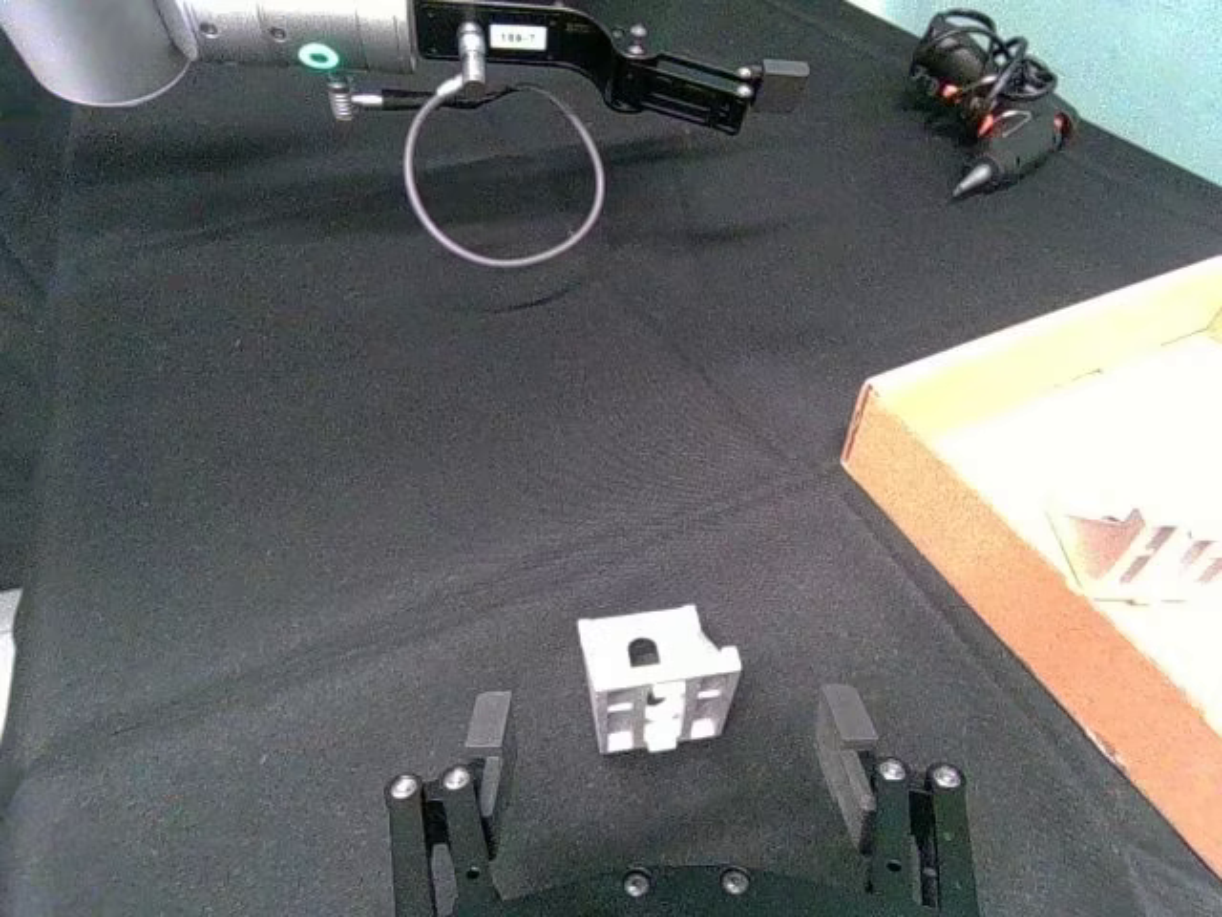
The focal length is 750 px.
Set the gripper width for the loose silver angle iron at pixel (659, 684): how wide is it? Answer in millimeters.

roughly 35 millimeters

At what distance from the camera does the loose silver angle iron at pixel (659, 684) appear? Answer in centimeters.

roughly 17.3 centimeters

